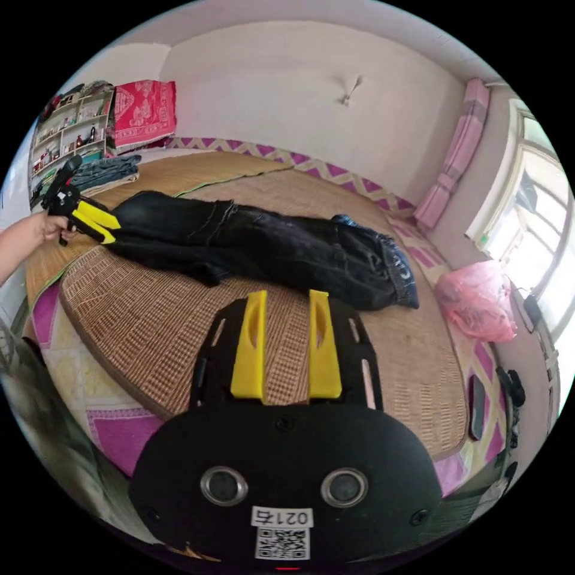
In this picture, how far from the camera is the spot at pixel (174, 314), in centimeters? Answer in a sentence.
From the viewpoint of this photo, the spot at pixel (174, 314) is 29.2 cm away.
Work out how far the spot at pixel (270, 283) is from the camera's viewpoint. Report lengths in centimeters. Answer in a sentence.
In this image, the depth of the spot at pixel (270, 283) is roughly 41.8 cm.
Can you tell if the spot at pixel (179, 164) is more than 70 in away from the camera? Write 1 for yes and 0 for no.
0
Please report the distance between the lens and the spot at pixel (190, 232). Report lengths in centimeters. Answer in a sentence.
The depth of the spot at pixel (190, 232) is 40.8 cm.
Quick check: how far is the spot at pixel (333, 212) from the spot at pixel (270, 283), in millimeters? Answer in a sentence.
Between the spot at pixel (333, 212) and the spot at pixel (270, 283), the distance is 805 mm.
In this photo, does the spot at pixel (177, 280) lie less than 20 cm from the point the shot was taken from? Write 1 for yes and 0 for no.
0
